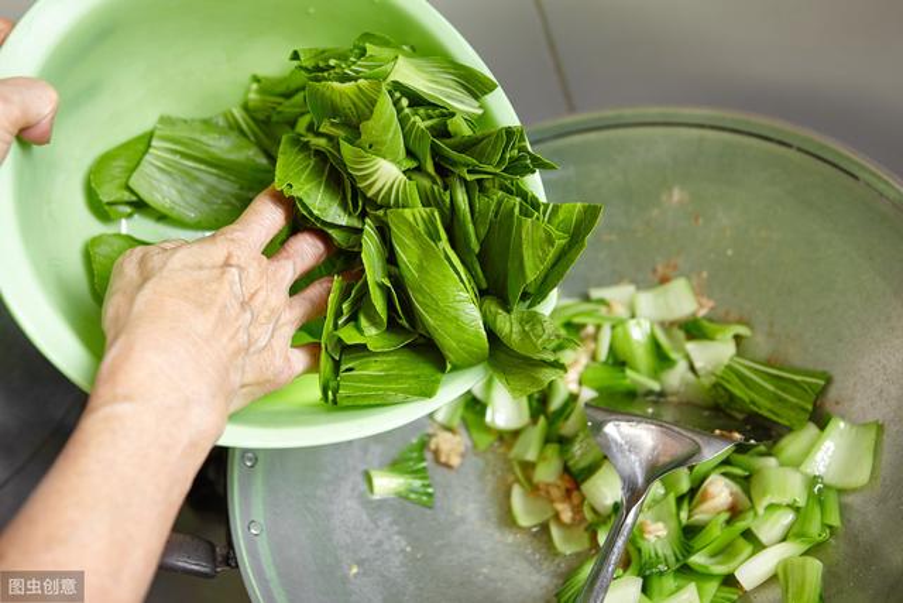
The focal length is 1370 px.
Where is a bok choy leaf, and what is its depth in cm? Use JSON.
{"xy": [404, 476], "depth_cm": 89.8}
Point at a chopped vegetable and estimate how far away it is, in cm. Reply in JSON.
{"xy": [844, 454], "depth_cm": 83.7}
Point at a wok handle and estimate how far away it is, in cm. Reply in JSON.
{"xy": [196, 557], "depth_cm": 79.5}
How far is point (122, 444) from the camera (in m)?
0.612
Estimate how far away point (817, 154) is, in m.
0.867
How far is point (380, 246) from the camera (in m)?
0.751
